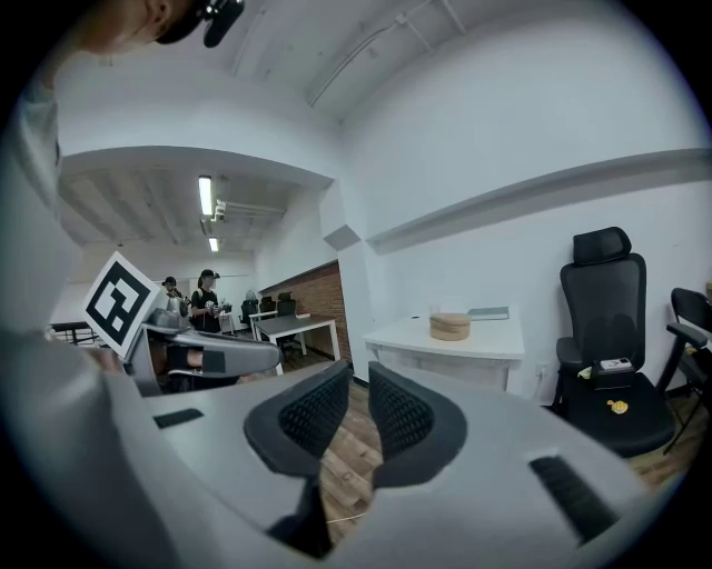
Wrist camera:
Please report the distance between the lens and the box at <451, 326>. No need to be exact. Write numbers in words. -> sixty-six centimetres
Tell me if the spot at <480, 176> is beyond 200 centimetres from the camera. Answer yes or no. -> no
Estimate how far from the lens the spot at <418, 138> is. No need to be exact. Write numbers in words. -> one hundred centimetres
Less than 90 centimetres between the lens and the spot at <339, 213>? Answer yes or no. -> no
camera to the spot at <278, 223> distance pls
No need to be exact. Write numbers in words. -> three hundred sixty-seven centimetres
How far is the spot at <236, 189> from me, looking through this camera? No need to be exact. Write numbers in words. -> two hundred fifty-nine centimetres
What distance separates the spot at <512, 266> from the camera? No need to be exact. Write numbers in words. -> eighty centimetres
